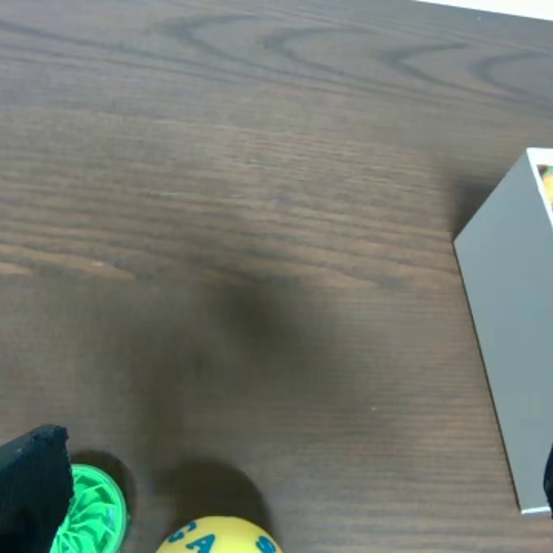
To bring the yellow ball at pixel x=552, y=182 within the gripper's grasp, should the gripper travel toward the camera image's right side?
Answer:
Yes
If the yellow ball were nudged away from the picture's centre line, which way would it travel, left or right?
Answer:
Right
